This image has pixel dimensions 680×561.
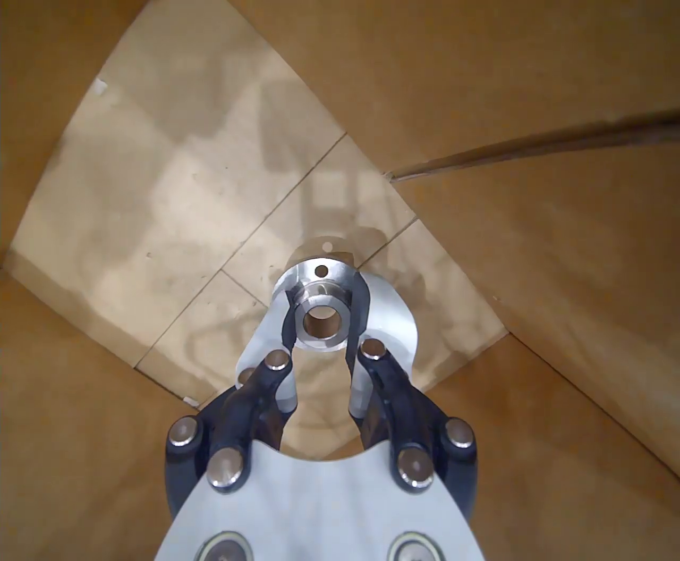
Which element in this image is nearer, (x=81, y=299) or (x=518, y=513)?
(x=518, y=513)

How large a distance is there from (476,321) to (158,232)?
0.734ft

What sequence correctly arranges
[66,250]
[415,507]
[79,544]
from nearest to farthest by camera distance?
[415,507]
[79,544]
[66,250]

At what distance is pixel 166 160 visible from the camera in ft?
0.47

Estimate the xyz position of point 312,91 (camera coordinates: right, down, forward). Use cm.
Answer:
(-1.1, -10.0, 13.1)

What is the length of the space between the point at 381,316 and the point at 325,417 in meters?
0.16

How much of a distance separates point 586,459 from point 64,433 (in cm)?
27.6

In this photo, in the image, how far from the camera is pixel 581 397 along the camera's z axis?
12.8 centimetres

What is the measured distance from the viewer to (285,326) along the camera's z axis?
0.10 meters

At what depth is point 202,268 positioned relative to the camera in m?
0.17

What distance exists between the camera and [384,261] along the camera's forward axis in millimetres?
169

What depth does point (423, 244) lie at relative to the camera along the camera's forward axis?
165mm

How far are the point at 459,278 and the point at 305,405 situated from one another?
156mm

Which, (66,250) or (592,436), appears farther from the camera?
(66,250)

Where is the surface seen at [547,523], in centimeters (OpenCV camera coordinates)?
(9.8, 11.0, 10.5)

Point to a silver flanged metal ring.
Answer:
[341, 276]

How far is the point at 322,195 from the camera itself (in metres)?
0.15

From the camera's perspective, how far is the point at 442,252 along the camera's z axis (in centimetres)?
16.6

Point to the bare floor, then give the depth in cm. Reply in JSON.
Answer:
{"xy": [175, 211], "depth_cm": 15.4}
